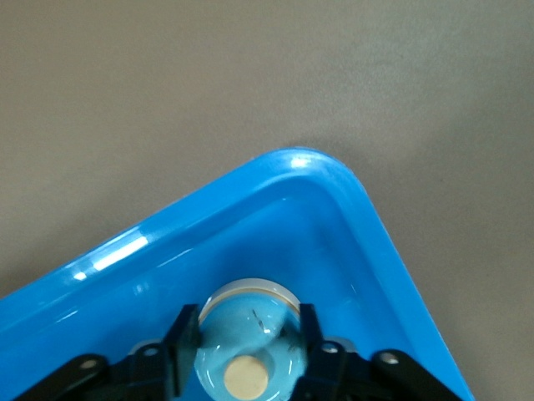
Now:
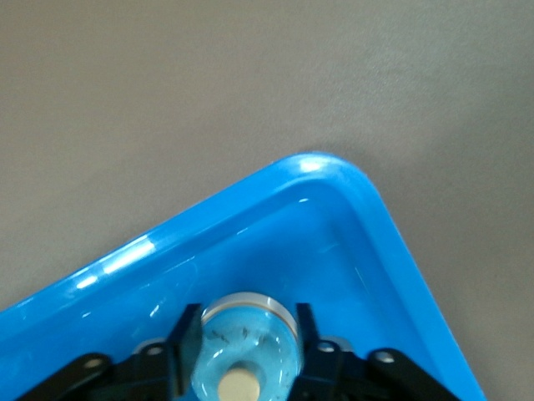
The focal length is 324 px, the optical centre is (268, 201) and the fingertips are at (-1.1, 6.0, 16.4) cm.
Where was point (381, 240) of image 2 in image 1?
[368, 240]
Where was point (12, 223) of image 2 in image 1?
out of view
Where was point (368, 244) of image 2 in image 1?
[355, 244]
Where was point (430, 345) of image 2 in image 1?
[418, 347]
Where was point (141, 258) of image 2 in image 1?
[132, 252]
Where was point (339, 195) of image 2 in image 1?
[324, 192]
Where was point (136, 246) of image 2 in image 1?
[126, 240]
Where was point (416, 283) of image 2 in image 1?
[404, 284]
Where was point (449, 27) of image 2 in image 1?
[440, 16]
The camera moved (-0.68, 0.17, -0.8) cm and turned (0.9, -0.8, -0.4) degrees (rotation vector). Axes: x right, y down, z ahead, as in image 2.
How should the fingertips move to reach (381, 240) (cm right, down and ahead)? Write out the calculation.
Match in image 1: (368, 240)
Lens distortion: small
With the camera's turn undone = (368, 240) rotated by (-0.9, 0.8, 0.4) degrees = (373, 246)
Parallax in x = 373 − 381 = -8 px, too small to triangulate
Depth ≈ 15.9 cm
Right of the camera = (x − centre x) × depth / focal length = (381 − 268) × 15.9 / 324 = 5.5 cm
Down from the camera = (y − centre y) × depth / focal length = (240 − 201) × 15.9 / 324 = 1.9 cm
Offset = (right, down, depth) − fingertips = (5.5, 1.9, 15.9) − (-1.1, 6.0, 16.4) = (6.6, -4.1, -0.5) cm
Between the fingers? no
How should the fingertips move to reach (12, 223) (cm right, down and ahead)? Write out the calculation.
Match in image 1: out of view, so can't triangulate
Depth ≈ 19.6 cm
Right of the camera ≈ -15.7 cm
Down from the camera ≈ 1.3 cm
Offset = (right, down, depth) − fingertips = (-15.7, 1.3, 19.6) − (-1.1, 6.0, 16.4) = (-14.6, -4.7, 3.2) cm
Between the fingers? no
